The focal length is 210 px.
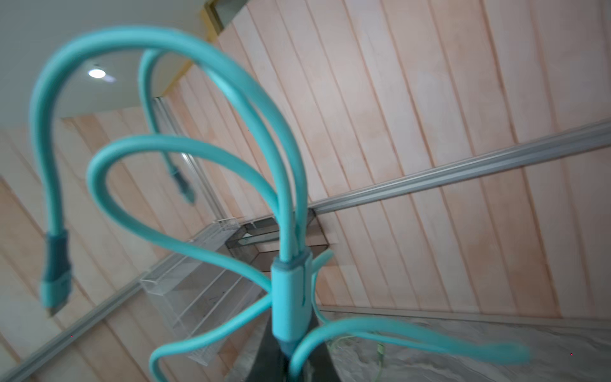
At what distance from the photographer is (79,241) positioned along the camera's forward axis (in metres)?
0.582

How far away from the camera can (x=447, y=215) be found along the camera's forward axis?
52.1 cm

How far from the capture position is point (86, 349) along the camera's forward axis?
1.788ft

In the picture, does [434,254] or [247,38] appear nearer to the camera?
[434,254]

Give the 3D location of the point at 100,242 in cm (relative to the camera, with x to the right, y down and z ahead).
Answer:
(-55.4, 14.6, 61.3)

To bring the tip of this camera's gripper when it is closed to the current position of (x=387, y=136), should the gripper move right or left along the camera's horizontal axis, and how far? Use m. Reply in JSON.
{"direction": "right", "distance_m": 0.229}

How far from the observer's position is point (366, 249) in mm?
675

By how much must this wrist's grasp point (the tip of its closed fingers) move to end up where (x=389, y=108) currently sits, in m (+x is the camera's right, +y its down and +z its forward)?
(0.223, -0.223, 0.400)

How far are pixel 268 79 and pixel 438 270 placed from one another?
697mm

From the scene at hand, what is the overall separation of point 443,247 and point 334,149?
37.2 centimetres

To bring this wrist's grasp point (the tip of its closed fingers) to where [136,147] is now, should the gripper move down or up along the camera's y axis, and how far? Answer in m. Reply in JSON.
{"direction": "up", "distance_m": 0.062}

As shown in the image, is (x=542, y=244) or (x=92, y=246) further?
(x=92, y=246)

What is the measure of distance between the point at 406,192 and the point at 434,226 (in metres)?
0.109

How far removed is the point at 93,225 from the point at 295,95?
0.673 meters

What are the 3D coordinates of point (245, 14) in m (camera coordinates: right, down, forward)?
(-0.134, -0.453, 0.598)

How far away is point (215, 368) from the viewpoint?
751 mm

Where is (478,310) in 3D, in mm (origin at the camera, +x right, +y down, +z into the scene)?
(490, 301, 563)

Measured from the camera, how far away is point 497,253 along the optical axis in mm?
495

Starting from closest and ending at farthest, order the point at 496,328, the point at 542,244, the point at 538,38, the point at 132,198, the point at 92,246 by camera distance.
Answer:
the point at 538,38 < the point at 542,244 < the point at 496,328 < the point at 92,246 < the point at 132,198

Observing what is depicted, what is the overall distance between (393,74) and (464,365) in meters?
0.629

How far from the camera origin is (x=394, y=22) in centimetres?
43.3

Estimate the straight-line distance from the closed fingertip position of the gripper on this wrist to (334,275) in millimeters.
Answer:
745

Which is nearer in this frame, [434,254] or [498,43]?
[498,43]

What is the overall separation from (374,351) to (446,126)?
581 mm

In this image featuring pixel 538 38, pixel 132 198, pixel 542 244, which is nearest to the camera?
pixel 538 38

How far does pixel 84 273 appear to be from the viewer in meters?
0.575

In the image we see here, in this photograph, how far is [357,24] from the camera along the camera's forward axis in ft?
1.539
